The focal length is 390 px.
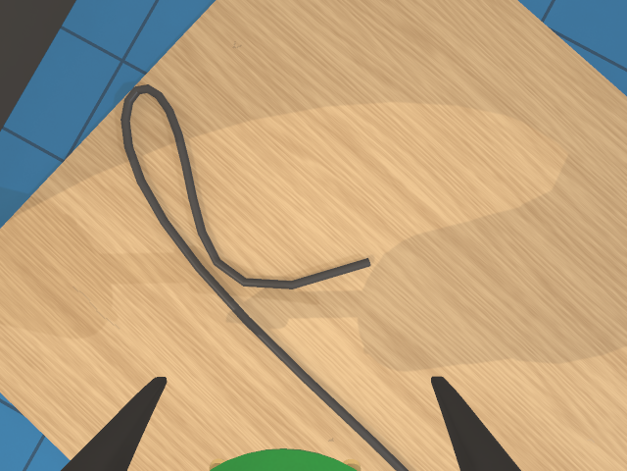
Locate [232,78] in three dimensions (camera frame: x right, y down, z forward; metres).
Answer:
(-0.041, -0.080, 0.198)

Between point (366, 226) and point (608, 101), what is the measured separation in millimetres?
137

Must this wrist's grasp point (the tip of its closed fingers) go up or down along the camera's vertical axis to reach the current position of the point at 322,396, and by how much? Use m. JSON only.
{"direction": "down", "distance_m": 0.020}

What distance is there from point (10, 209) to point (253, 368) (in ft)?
0.483

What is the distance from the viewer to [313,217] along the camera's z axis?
0.195 meters

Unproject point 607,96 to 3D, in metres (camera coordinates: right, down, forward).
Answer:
(0.148, -0.070, 0.196)

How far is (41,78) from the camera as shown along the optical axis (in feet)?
0.657

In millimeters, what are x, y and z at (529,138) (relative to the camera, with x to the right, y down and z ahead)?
(108, -48, 196)

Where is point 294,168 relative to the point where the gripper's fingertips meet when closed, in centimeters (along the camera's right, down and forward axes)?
(-0.3, -9.2, 3.9)

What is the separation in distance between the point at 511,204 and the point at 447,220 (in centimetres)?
3.3

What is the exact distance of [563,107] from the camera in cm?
19.6

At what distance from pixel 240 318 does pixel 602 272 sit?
18.0 centimetres

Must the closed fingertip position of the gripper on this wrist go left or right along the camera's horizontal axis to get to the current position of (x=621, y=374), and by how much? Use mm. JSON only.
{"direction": "right", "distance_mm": 157}

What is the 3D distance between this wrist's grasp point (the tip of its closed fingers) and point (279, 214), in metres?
0.079

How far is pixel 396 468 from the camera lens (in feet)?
0.612

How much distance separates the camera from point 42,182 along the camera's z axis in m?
0.198

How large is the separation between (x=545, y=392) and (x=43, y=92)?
29.3 centimetres

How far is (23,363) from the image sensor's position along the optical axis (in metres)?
0.193

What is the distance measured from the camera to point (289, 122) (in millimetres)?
197

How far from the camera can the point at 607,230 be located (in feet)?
0.636

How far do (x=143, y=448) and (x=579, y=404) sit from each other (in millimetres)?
215

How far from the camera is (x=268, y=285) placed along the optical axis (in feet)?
0.623
